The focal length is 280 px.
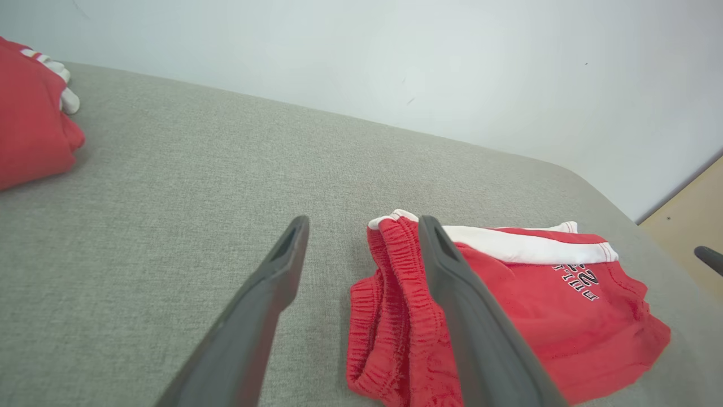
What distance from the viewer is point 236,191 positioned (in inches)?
8.09

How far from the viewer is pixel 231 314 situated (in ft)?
0.21

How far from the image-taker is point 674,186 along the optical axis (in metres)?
1.03

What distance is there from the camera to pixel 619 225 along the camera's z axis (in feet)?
1.43

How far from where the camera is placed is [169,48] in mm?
428

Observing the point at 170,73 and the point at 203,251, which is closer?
the point at 203,251

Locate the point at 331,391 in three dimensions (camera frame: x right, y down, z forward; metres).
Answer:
(-0.015, 0.098, 0.137)

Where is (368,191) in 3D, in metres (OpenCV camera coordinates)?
(0.006, -0.004, 0.255)

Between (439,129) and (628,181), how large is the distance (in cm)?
82.5

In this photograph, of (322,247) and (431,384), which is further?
(322,247)

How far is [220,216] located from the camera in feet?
0.61

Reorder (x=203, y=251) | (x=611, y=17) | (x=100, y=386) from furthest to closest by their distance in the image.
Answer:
(x=611, y=17) → (x=203, y=251) → (x=100, y=386)

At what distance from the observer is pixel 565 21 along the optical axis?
1.760 feet

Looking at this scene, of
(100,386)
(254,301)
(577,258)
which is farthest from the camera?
(577,258)

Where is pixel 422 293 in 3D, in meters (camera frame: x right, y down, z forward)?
(0.031, 0.050, 0.143)

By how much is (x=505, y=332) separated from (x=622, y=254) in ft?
1.40

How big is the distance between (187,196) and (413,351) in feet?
0.56

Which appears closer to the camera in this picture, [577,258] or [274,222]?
[274,222]

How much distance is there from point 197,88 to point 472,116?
0.55 meters

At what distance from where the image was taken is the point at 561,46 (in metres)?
0.57

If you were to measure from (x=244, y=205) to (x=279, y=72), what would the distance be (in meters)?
0.37

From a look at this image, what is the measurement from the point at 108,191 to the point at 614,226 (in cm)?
61.2

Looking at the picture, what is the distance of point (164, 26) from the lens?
40.9 centimetres
